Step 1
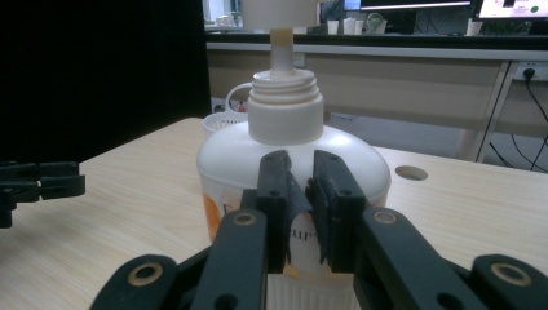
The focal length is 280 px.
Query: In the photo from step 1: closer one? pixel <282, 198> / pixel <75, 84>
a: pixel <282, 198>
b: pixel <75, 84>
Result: a
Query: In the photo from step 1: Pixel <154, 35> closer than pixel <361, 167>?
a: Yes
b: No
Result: b
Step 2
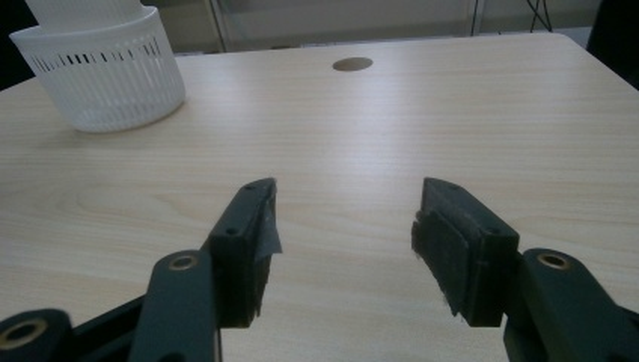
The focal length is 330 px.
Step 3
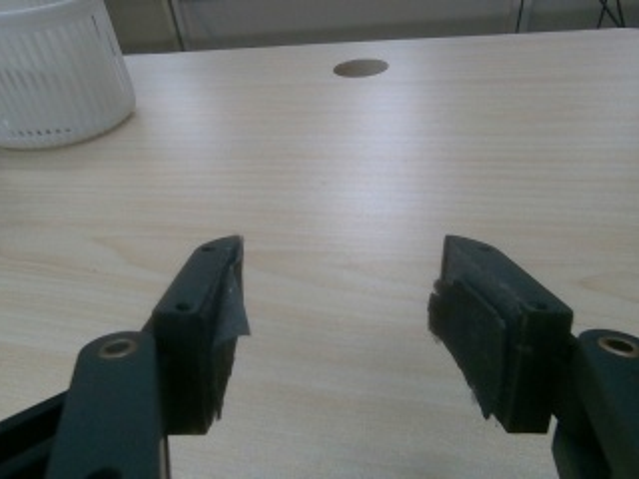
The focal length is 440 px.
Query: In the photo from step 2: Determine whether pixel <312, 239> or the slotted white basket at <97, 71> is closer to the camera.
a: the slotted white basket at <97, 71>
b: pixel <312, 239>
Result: b
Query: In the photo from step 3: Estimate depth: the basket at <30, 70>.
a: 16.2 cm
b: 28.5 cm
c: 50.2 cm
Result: b
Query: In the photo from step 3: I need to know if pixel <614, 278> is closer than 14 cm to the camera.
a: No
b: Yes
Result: a
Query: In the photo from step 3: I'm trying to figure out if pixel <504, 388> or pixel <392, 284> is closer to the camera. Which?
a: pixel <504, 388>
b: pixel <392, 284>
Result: a
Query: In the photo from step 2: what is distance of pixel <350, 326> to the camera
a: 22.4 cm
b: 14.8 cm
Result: b
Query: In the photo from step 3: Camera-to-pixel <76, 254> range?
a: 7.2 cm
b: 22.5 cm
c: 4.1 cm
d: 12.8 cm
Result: b
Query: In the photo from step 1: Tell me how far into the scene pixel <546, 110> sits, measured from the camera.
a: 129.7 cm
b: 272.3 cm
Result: a
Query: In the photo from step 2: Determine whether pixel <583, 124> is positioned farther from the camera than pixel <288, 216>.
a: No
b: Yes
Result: b
